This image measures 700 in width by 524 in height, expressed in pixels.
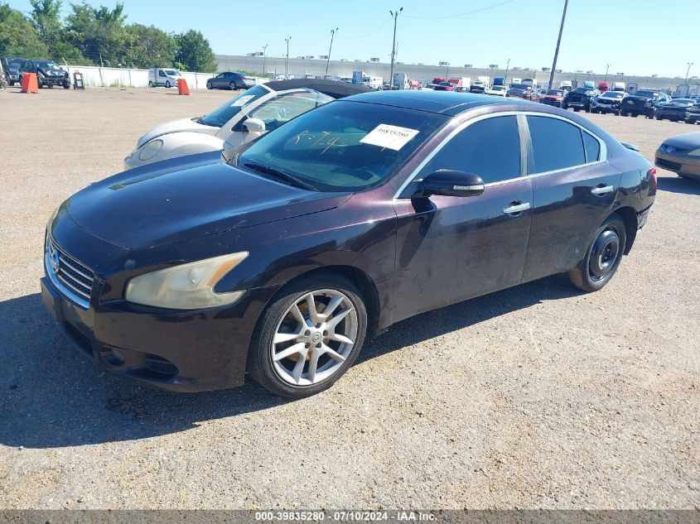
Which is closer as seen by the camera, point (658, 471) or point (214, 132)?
point (658, 471)

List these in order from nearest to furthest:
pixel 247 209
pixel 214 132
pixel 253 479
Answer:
pixel 253 479 → pixel 247 209 → pixel 214 132

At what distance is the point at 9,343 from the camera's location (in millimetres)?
3598

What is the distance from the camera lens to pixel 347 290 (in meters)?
3.21

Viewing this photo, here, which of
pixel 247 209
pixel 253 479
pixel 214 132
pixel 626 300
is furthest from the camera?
pixel 214 132

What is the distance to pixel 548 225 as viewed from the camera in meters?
4.25

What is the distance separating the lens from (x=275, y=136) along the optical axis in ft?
14.5

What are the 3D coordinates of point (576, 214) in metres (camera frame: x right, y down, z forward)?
(1.82, -0.38, 4.47)

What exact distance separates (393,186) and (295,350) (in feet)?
3.78

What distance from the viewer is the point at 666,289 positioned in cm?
536

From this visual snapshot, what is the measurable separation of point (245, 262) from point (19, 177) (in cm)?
733

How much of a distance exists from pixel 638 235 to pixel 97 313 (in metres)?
6.68

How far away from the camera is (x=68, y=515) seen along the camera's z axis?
2.33 metres

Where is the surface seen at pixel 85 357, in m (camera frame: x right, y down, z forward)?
(-1.39, 0.50, 2.94)

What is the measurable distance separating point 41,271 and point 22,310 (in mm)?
806

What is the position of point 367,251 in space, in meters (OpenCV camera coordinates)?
(0.10, -0.06, 3.21)

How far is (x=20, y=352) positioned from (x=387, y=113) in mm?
2917

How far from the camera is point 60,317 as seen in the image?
301 cm

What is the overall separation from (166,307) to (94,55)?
68.1m

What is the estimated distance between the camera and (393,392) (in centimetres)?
338

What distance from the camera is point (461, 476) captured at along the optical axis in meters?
2.72

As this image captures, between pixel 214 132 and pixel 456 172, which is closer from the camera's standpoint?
pixel 456 172

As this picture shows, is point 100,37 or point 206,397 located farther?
point 100,37
